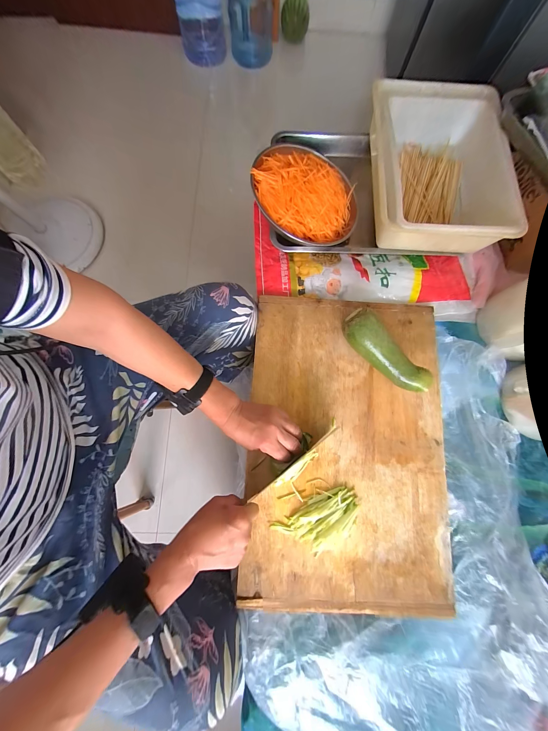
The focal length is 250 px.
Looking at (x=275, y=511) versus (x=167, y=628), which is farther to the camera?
(x=275, y=511)

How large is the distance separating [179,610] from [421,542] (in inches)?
15.83

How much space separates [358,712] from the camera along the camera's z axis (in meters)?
0.376

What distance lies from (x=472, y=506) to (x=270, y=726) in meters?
0.480

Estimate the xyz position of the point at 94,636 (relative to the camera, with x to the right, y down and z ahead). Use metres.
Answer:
(-0.172, 0.259, 0.237)

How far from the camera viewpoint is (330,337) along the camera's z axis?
1.671 ft

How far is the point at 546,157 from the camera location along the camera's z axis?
43.2cm

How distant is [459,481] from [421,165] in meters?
0.682

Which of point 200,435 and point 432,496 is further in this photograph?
point 200,435

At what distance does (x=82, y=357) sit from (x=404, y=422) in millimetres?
557

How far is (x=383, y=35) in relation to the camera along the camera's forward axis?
4.411 ft

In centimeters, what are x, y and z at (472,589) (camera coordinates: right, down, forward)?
(34.5, 39.0, 43.1)

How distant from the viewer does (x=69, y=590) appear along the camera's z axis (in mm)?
314

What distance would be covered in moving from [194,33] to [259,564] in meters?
2.084

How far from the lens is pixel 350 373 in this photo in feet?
1.619

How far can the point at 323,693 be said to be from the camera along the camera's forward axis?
1.247 ft

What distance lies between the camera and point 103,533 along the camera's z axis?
341mm

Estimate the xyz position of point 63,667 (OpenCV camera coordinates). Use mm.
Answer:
(-186, 268, 220)

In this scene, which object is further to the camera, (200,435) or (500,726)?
(200,435)

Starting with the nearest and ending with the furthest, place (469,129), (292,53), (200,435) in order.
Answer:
(469,129) < (200,435) < (292,53)

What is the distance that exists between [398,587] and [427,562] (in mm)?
65

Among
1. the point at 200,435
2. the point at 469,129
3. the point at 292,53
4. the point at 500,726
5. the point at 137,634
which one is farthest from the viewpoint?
the point at 292,53

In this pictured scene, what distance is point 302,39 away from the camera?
1295 mm
